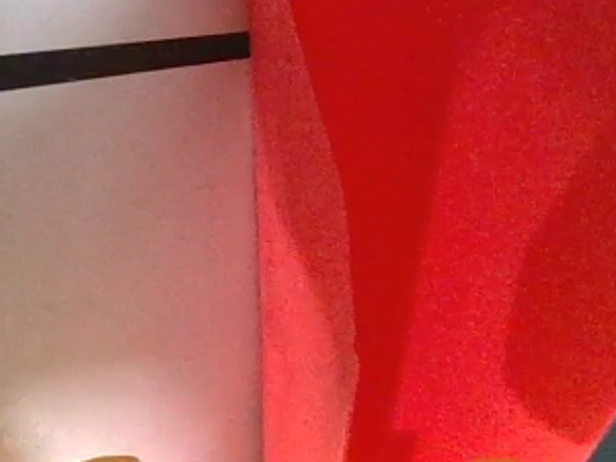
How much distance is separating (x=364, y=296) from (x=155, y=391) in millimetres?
32

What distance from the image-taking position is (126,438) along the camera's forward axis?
11.1 cm

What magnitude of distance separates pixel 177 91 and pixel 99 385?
0.135 feet

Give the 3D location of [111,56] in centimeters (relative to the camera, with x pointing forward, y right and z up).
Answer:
(10.3, -2.5, 2.2)

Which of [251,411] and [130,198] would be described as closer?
[130,198]

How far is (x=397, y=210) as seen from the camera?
113 mm

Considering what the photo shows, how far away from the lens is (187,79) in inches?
4.49

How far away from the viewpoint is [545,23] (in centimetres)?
10.4

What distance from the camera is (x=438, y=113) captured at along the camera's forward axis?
11.0 centimetres

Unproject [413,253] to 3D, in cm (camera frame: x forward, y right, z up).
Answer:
(11.4, 1.5, -0.3)

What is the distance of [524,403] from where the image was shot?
0.11m

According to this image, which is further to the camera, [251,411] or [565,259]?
[251,411]

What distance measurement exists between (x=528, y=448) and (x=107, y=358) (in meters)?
0.06

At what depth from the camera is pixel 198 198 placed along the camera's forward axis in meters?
0.12

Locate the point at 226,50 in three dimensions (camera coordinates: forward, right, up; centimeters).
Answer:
(12.0, -1.2, 2.7)

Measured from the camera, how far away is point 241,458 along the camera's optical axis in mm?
132

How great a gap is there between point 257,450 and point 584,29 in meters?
0.08

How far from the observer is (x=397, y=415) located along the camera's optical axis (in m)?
0.12

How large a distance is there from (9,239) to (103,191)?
0.048ft

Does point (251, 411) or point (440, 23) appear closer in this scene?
point (440, 23)
